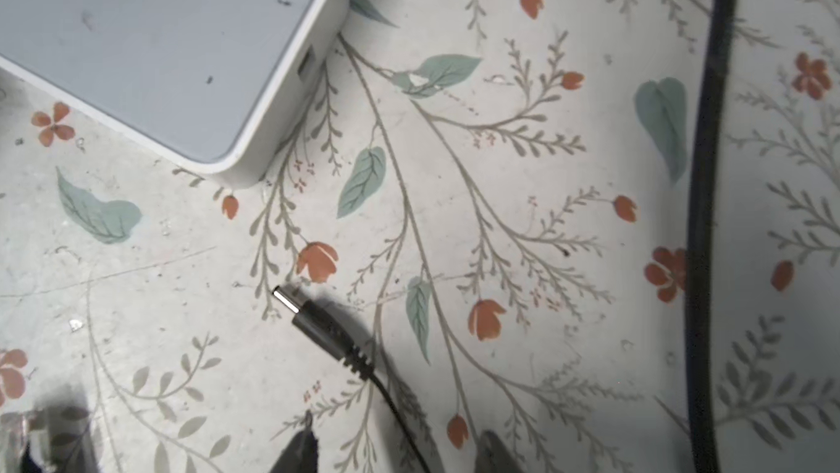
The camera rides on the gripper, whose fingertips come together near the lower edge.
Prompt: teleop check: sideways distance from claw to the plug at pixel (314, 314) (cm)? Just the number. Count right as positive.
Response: -2.3

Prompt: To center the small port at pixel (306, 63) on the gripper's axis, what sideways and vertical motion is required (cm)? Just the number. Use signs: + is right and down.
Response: (-2.4, -7.0)

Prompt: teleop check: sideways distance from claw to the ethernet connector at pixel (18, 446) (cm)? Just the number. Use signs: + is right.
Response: -9.5

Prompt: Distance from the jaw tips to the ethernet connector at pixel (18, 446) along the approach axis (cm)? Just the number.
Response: 0.9

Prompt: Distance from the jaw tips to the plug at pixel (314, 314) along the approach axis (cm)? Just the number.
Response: 3.5

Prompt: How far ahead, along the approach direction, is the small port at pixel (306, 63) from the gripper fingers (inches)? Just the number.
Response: 2.5

